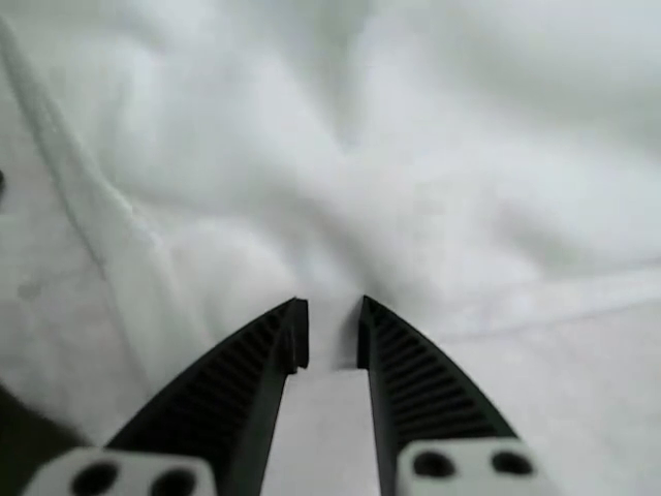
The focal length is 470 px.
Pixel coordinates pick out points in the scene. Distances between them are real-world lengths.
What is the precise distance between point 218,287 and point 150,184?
33 millimetres

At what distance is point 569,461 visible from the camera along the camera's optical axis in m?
0.132

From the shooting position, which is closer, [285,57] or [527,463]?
[527,463]

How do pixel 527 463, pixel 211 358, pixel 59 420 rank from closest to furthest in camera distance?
pixel 527 463 → pixel 211 358 → pixel 59 420

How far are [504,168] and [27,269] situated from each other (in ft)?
0.432

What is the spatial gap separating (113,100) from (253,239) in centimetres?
5.1

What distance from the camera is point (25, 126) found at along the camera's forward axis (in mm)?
125

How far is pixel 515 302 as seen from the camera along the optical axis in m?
0.126

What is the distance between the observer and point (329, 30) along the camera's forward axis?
0.379 feet

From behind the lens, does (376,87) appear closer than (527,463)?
No

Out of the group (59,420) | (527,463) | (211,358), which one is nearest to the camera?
(527,463)

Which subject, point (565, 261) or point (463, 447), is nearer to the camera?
point (463, 447)

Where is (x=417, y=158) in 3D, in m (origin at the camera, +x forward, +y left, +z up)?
(0.121, -0.025, 0.021)

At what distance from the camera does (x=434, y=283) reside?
4.97 inches

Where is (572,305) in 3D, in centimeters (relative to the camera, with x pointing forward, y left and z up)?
(12.4, -6.7, -1.7)

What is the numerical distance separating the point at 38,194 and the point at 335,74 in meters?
0.086

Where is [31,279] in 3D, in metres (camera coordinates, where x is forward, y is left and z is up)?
(0.133, 0.081, -0.010)

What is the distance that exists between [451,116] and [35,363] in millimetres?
136

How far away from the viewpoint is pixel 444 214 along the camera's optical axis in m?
0.123

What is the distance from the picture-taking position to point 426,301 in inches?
5.02

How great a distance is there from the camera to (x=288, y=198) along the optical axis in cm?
12.3

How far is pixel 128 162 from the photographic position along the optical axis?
0.124m

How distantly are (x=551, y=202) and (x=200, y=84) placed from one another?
0.094 metres
